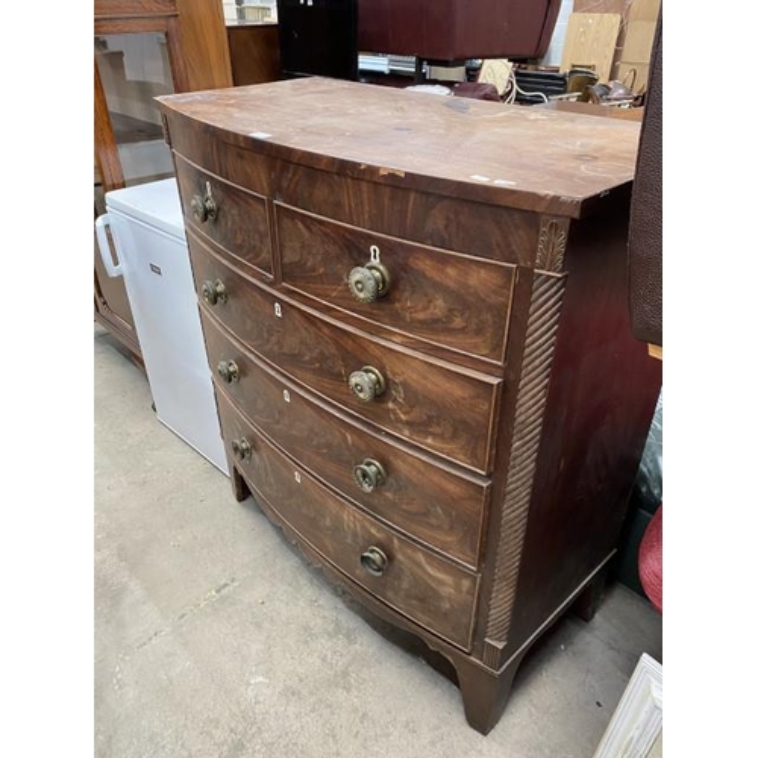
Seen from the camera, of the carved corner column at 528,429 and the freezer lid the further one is the freezer lid.
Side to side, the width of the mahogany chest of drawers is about 0.88 m.
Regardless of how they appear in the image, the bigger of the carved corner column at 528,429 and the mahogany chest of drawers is the mahogany chest of drawers.
